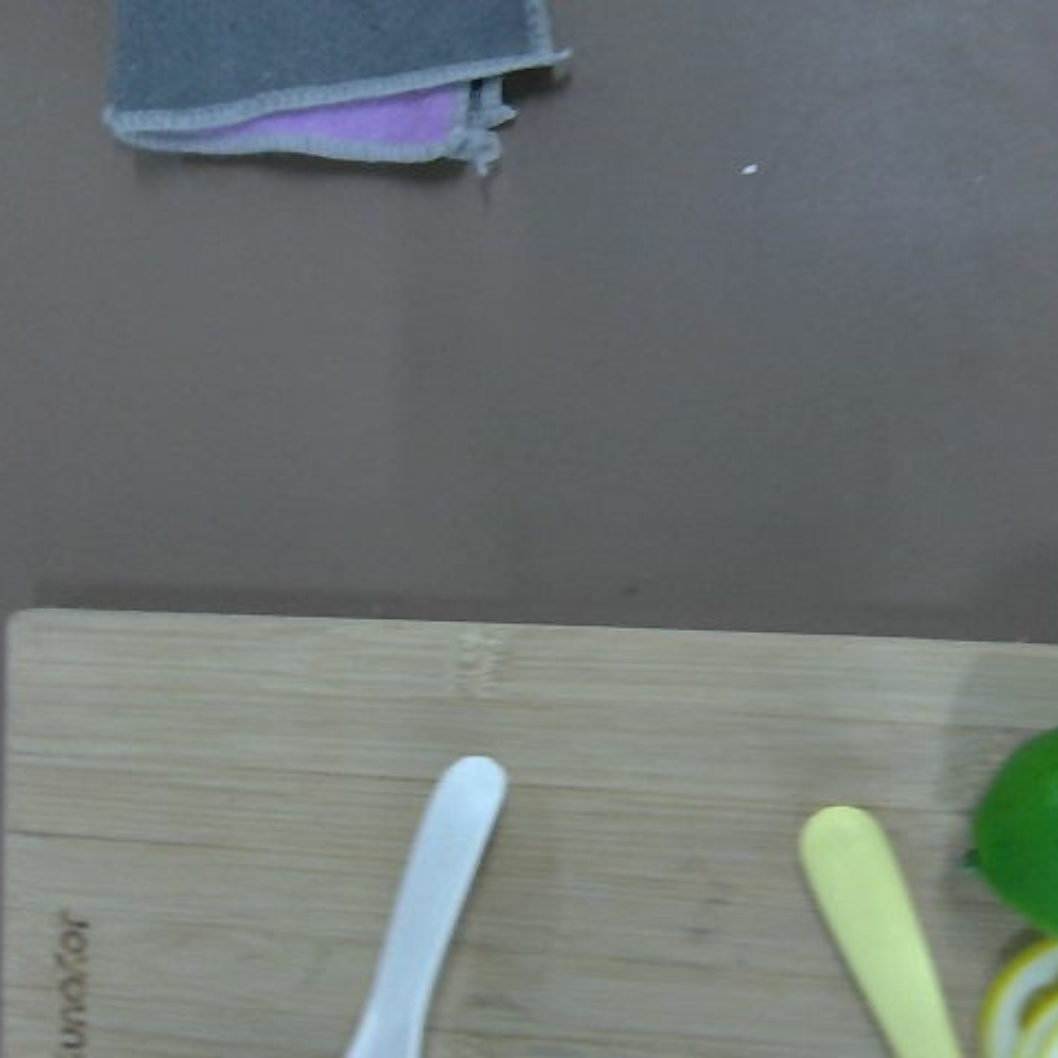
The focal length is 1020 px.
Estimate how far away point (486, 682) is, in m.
0.276
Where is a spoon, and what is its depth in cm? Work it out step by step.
Pixel: (463, 810)
Endpoints: (398, 901), (457, 920)
Size in the image = sqrt((457 - 398)^2 + (920 - 901)^2) = 62 px
Real size: about 1.6 cm
Depth = focal length * real size / size in the image = 1020 * 1.6 / 62 = 26.3 cm
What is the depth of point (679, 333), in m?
0.287
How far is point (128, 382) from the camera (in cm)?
30.9
